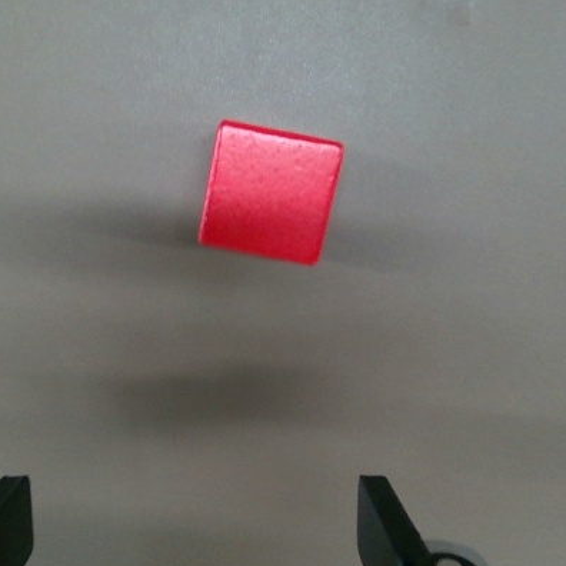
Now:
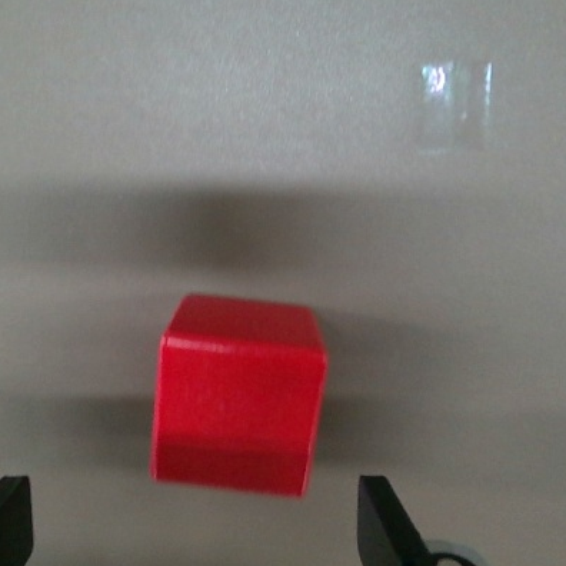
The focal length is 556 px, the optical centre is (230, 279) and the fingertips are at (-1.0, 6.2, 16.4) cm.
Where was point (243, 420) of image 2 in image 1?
[275, 197]
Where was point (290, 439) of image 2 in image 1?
[311, 214]
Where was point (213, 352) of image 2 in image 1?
[257, 138]
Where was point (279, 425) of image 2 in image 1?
[302, 202]
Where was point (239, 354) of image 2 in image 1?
[277, 141]
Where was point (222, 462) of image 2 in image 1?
[255, 232]
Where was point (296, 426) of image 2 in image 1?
[316, 204]
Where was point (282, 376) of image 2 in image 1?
[308, 163]
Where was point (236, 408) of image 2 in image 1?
[271, 186]
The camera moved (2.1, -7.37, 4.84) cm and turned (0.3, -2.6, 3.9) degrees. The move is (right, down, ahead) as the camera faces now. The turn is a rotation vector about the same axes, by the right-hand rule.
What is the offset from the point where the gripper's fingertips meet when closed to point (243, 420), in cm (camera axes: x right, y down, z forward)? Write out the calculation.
In image 1: (275, 197)
Lens distortion: small
Corrected for the turn = (275, 197) rotated by (-0.3, 2.6, -3.9) degrees = (295, 196)
Parallax in y = 196 - 420 = -224 px
Pixels from centre = 196 - 279 = -83 px
Depth = (focal length × move down - pixels from centre × move ahead) / parallax = (556 × (-7.37) - (-83) × 4.84) / (-224) = (-4097.72 - (-401.72)) / (-224) = -3696 / (-224) = 16.5 cm
Right of the camera = (x - centre x) × depth / focal length = (243 - 230) × 16.5 / 556 = 0.4 cm
Down from the camera = (y - centre y) × depth / focal length = (420 - 279) × 16.5 / 556 = 4.2 cm
From the fingertips = (right, down, depth) - fingertips = (0.4, 4.2, 16.5) - (-1.0, 6.2, 16.4) = (1.4, -2.0, 0.1) cm
If I closed now, would that point be between the fingertips? no
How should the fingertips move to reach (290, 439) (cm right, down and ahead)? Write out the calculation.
In image 1: (311, 214)
Lens distortion: small
Corrected for the turn = (311, 214) rotated by (-0.3, 2.6, -3.9) degrees = (332, 210)
Parallax in y = 210 - 439 = -229 px
Pixels from centre = 210 - 279 = -69 px
Depth = (focal length × move down - pixels from centre × move ahead) / parallax = (556 × (-7.37) - (-69) × 4.84) / (-229) = (-4097.72 - (-333.96)) / (-229) = -3763.76 / (-229) = 16.4 cm
Right of the camera = (x - centre x) × depth / focal length = (290 - 230) × 16.4 / 556 = 1.8 cm
Down from the camera = (y - centre y) × depth / focal length = (439 - 279) × 16.4 / 556 = 4.7 cm
From the fingertips = (right, down, depth) - fingertips = (1.8, 4.7, 16.4) - (-1.0, 6.2, 16.4) = (2.8, -1.5, 0.0) cm
If I closed now, would that point be between the fingertips? maybe
